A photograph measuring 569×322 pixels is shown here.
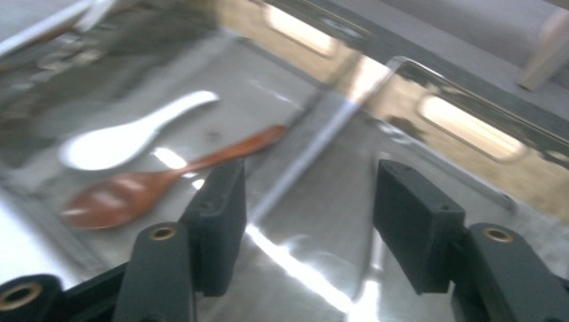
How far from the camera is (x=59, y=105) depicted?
28.0 cm

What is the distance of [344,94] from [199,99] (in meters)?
0.15

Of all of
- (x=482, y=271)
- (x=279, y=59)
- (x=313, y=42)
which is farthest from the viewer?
(x=279, y=59)

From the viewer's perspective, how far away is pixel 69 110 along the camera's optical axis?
0.28m

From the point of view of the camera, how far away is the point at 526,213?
0.24 metres

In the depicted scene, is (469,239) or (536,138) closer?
(469,239)

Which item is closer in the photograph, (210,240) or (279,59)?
(210,240)

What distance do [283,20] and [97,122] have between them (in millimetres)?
207

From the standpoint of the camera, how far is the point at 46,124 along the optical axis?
10.53 inches

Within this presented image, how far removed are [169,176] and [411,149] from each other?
221mm

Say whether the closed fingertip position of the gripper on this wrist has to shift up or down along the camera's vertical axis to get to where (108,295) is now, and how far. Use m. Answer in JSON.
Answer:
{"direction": "down", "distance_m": 0.021}

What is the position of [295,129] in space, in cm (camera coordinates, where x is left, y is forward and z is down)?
(-1.2, 28.5, -3.1)

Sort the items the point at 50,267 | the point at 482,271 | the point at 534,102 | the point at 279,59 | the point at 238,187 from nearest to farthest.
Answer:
the point at 482,271 → the point at 238,187 → the point at 50,267 → the point at 279,59 → the point at 534,102

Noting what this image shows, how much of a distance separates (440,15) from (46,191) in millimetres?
1941

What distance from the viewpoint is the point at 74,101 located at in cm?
28.4

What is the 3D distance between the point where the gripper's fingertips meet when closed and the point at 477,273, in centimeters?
6.4

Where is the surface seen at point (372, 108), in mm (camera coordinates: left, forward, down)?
(-89, 294, -54)

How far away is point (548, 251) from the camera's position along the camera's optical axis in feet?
0.62

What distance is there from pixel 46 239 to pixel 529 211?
15.04 inches

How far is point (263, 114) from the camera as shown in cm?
29.1

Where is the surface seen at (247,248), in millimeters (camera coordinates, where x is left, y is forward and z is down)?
(28, 224, 67)

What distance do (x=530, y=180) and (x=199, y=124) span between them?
0.29m

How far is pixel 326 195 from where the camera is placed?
25.0 cm

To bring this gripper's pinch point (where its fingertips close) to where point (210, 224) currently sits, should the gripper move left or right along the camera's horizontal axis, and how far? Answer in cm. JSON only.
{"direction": "left", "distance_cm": 2.6}

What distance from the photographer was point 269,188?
0.823 feet

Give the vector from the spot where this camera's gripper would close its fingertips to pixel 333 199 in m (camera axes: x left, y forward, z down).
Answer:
(-0.033, 0.136, 0.026)

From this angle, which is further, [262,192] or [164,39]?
[164,39]
